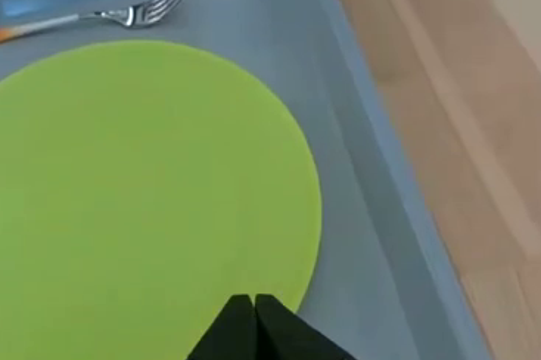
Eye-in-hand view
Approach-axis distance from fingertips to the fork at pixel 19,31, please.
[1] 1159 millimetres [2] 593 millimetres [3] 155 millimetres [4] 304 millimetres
[4] 304 millimetres
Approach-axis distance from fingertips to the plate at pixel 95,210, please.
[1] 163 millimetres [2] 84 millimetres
[1] 163 millimetres
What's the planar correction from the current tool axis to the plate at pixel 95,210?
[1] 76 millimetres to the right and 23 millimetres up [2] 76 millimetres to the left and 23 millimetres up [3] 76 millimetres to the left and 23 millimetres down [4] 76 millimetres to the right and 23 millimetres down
[3] 76 millimetres to the left and 23 millimetres down
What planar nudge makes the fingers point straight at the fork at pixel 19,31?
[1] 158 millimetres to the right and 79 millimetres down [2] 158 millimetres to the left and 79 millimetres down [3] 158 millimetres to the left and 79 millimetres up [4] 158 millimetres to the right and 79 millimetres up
[3] 158 millimetres to the left and 79 millimetres up
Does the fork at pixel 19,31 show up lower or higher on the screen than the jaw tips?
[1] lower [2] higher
[2] higher
